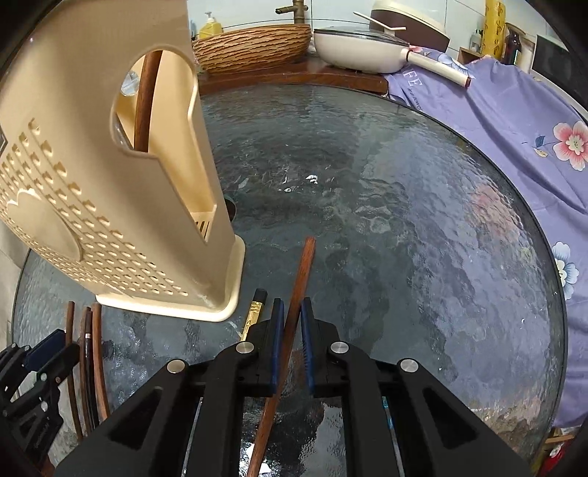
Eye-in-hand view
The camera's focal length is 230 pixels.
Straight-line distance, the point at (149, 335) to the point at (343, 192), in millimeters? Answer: Approximately 185 mm.
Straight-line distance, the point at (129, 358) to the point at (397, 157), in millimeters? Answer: Approximately 305 mm.
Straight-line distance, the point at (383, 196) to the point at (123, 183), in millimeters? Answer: Approximately 186 mm.
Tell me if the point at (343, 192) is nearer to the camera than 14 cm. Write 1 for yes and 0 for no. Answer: 0
